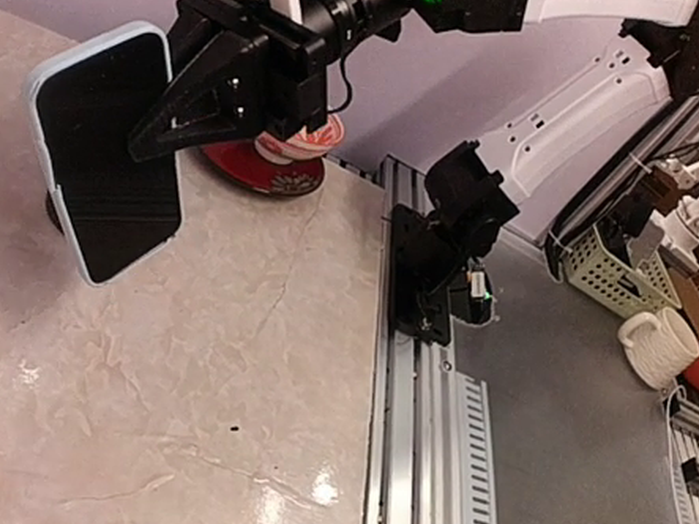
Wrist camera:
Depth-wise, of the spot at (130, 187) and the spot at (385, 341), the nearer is the spot at (130, 187).
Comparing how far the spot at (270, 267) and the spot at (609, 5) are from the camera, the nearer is the spot at (609, 5).
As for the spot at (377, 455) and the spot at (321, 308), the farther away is the spot at (321, 308).
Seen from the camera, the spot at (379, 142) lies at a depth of 76 centimeters.
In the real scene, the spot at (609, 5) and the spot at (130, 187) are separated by 35 centimeters, point to point.
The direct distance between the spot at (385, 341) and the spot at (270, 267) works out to 13 centimeters.
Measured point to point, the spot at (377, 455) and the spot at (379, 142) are 46 centimeters apart.
